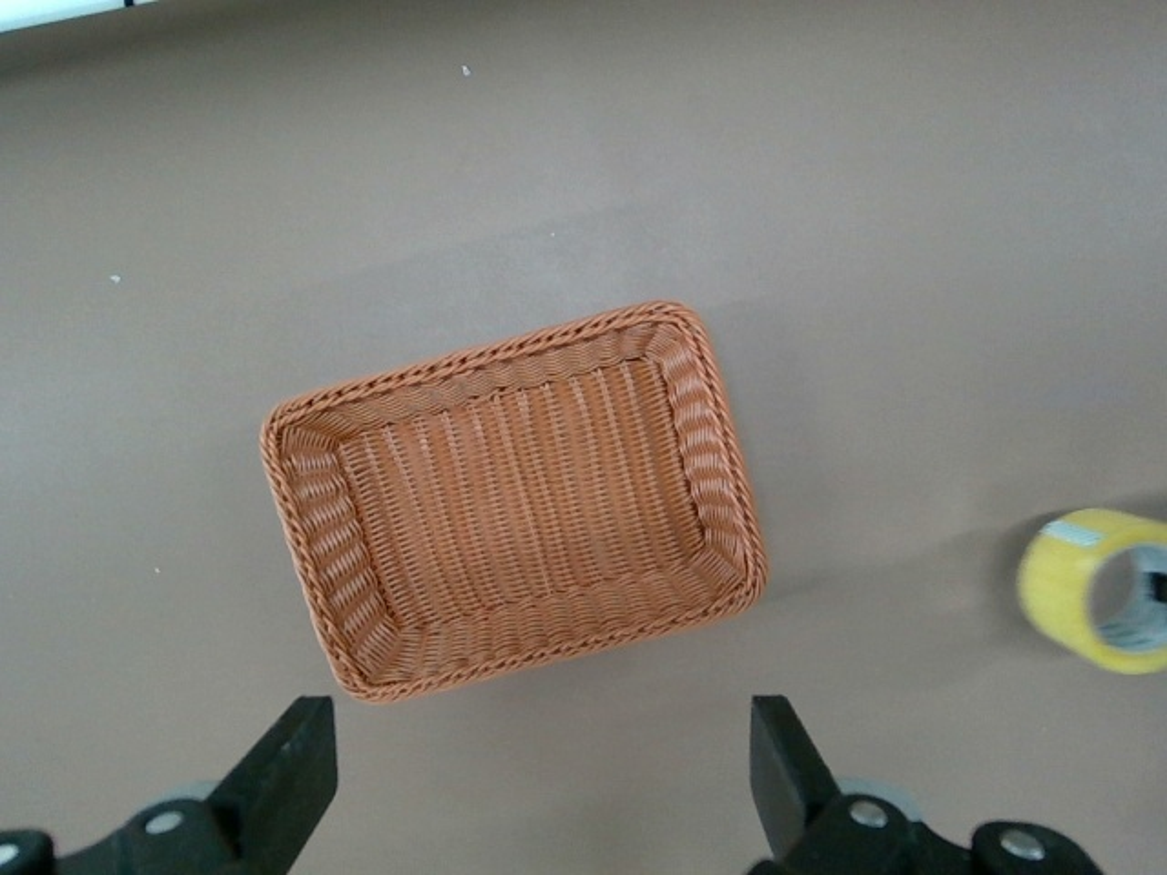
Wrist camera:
Measuring sideways from the tape, which edge of the frame, left or right, could a ruler reach only in the longest distance? Answer: left
Where would you grab the tape, its left or right side, to pull it out toward the nearest side edge of the image? Answer: right
